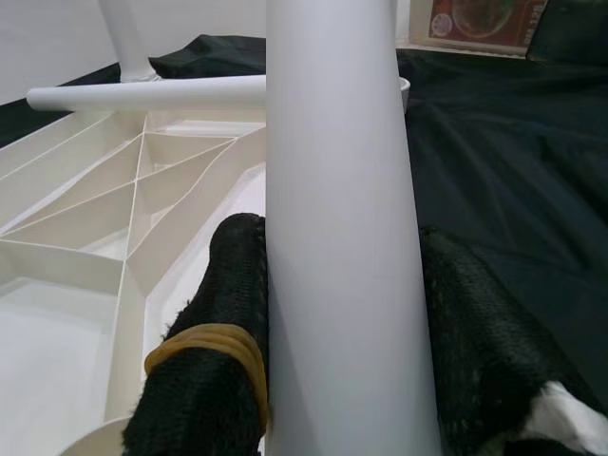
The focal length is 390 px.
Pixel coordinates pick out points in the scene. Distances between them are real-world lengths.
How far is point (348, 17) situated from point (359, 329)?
65 mm

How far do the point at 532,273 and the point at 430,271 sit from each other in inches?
7.88

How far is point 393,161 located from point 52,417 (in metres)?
0.188

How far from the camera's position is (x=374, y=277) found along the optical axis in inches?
2.78

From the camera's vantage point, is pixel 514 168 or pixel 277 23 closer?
pixel 277 23

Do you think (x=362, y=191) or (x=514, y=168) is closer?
(x=362, y=191)

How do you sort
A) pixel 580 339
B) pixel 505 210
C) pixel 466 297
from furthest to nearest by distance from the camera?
pixel 505 210, pixel 580 339, pixel 466 297

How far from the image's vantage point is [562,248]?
9.97 inches

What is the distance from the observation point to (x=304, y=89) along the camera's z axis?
8.0 centimetres

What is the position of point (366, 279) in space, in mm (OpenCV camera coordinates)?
(11, 10, 70)

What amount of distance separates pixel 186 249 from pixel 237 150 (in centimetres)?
10.7

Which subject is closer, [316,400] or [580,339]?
[316,400]

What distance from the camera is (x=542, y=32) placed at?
1.920ft

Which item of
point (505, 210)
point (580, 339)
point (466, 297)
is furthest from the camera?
point (505, 210)

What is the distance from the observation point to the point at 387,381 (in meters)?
0.066

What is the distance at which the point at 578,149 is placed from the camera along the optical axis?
0.366 metres

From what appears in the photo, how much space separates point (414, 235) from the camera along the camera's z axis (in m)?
0.079

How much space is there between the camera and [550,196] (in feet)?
0.997

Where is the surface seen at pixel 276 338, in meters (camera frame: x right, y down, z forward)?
(-0.005, 0.021, 0.071)

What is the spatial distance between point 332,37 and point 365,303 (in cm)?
5.6

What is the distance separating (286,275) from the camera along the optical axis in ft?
0.240

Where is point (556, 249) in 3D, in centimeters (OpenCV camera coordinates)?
(16.6, 1.8, 25.3)

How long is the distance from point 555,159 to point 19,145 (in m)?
0.485
